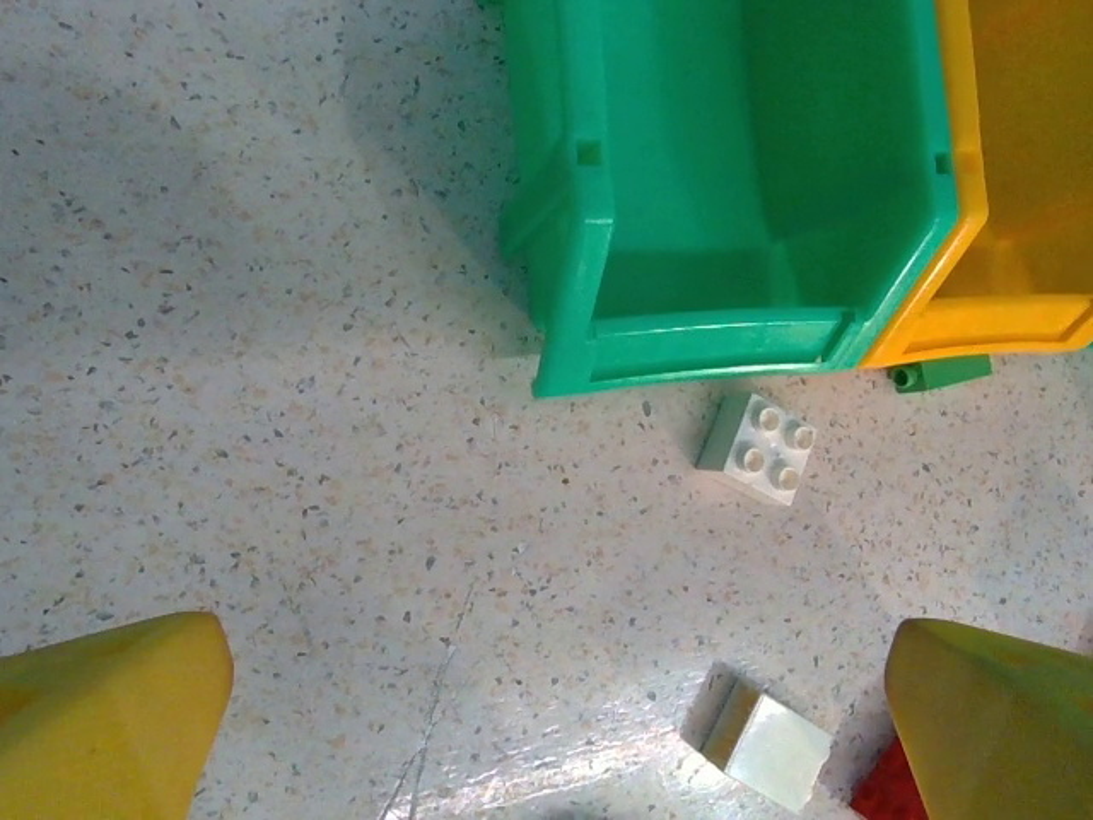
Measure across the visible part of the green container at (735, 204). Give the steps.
Real size: about 13.2 cm
Edge pixels: (514, 198), (957, 198)
Size in pixels = 957 - 514 = 443 px
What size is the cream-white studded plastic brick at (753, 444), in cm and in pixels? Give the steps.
Real size: about 3.6 cm
Edge pixels: (713, 428), (805, 466)
Size in pixels = sqrt((805 - 713)^2 + (466 - 428)^2) = 100 px
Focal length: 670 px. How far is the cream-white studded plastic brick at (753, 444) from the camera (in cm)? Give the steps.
Depth = focal length * real size / size in pixels = 670 * 3.6 / 100 = 24.1 cm
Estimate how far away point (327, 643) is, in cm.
20.9
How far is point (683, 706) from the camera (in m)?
0.25
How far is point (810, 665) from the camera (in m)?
0.26
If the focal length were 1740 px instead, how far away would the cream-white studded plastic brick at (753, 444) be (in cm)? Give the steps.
Depth = focal length * real size / size in pixels = 1740 * 3.6 / 100 = 62.6 cm
